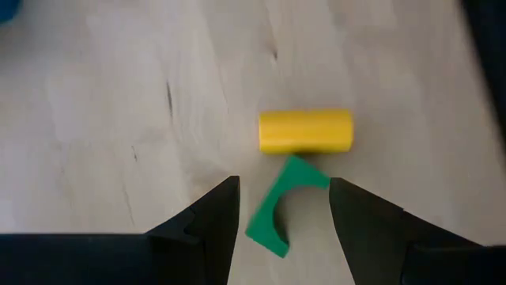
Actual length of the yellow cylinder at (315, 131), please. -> Judging from the image, the yellow cylinder at (315, 131) is about 0.06 m long.
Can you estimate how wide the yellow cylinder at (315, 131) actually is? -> The true width of the yellow cylinder at (315, 131) is 0.03 m.
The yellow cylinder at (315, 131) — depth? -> The yellow cylinder at (315, 131) has a depth from the camera of 0.16 m.
